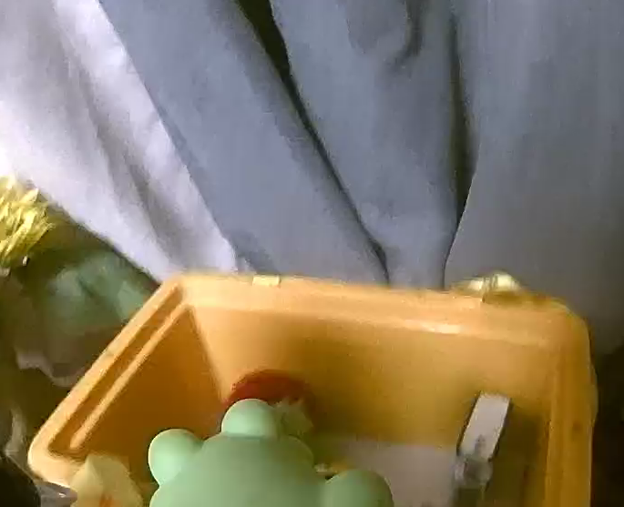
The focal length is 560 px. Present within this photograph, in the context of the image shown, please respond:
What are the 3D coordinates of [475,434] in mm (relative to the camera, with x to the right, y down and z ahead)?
(103, 109, 325)

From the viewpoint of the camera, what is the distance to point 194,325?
41.8 cm

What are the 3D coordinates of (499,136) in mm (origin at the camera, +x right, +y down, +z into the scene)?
(87, -58, 251)

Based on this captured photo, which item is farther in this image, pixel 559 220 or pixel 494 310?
pixel 494 310

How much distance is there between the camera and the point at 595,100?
0.743 ft

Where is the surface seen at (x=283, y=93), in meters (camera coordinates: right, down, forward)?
(-0.014, -0.089, 0.300)

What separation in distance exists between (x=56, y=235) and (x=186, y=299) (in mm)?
112

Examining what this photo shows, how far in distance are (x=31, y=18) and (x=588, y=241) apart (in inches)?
15.43

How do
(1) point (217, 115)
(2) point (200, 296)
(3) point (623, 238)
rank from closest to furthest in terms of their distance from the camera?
(3) point (623, 238), (1) point (217, 115), (2) point (200, 296)

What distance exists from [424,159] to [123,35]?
0.624 feet

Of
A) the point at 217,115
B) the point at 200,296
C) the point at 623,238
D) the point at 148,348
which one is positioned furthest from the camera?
the point at 200,296

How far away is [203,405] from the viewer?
1.395 ft

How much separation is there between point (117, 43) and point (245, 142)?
170 mm

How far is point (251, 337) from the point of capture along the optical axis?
411 mm

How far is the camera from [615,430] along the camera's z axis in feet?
1.251

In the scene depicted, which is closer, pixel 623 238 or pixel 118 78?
pixel 623 238

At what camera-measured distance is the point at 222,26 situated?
0.273 m

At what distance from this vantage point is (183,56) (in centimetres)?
29.1

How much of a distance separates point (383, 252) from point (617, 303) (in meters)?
0.153

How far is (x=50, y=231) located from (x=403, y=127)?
25.7 centimetres

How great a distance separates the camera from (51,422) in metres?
0.296

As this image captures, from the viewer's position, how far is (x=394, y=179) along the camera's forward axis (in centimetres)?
32.9

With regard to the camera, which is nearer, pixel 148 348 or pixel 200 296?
pixel 148 348
